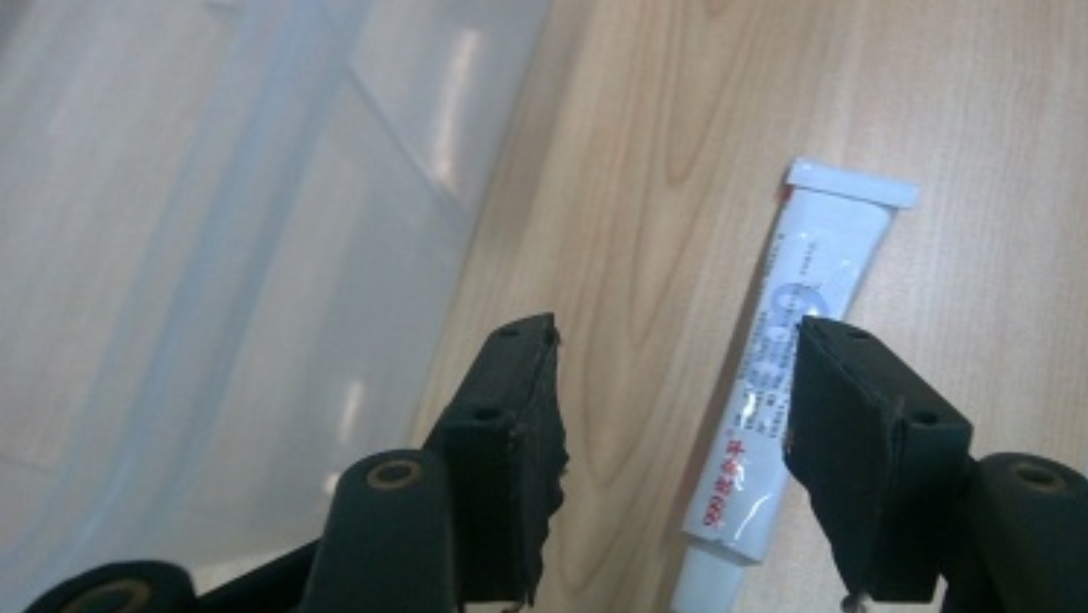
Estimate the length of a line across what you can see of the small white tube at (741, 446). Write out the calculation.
Physical span: about 12.4 cm
Opposite edges: (674, 606), (857, 173)
Span in the image = sqrt((857 - 674)^2 + (606 - 173)^2) = 470 px
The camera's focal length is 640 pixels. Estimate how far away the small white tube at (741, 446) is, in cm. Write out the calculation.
Depth = focal length * physical span / span in the image = 640 * 12.4 / 470 = 16.9 cm
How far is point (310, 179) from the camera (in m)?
0.191
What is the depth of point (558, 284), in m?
0.182
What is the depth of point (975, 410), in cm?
17.1
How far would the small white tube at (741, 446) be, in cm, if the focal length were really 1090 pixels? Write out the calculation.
Depth = focal length * physical span / span in the image = 1090 * 12.4 / 470 = 28.8 cm
